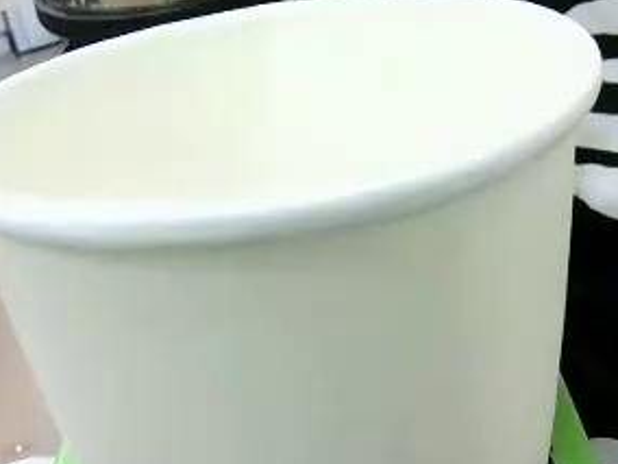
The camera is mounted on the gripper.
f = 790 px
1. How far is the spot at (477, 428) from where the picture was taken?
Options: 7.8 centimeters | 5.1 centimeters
7.8 centimeters
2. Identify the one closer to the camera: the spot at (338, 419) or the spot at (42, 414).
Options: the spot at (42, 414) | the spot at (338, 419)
the spot at (338, 419)
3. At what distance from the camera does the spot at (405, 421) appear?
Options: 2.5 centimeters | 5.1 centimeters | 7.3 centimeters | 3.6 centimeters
7.3 centimeters
